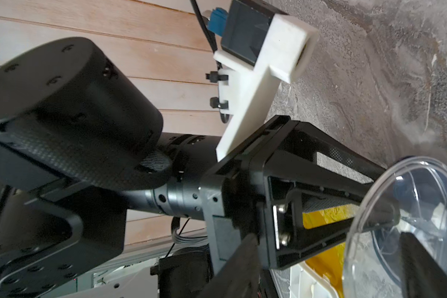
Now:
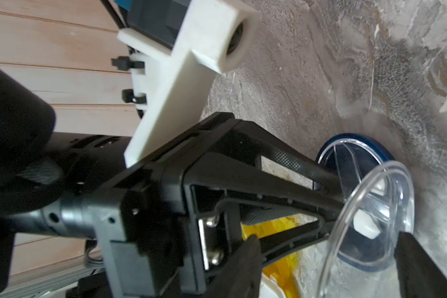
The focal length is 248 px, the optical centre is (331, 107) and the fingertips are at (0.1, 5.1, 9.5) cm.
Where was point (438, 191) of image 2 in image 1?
out of view
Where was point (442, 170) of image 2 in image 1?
out of view
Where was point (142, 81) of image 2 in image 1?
[225, 91]
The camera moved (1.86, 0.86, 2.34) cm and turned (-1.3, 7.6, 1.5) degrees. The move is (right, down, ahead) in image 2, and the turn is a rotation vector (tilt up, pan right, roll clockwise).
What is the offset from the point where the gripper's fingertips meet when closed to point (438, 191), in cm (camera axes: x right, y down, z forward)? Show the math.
In image 1: out of view, so can't triangulate
Estimated depth: about 12.9 cm
Right of the camera: about 5.6 cm
Down from the camera: about 4.1 cm
Offset = (right, down, depth) - fingertips = (5.6, 4.1, 12.9) - (0.1, 5.1, 9.5) = (5.5, -1.0, 3.4) cm
Is that point where the fingertips would close? no
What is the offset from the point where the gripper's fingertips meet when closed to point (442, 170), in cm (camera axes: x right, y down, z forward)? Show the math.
In image 1: out of view, so can't triangulate
Estimated depth: about 12.7 cm
Right of the camera: about 5.7 cm
Down from the camera: about 3.0 cm
Offset = (right, down, depth) - fingertips = (5.7, 3.0, 12.7) - (0.1, 5.1, 9.5) = (5.6, -2.1, 3.2) cm
Is that point where the fingertips would close? no
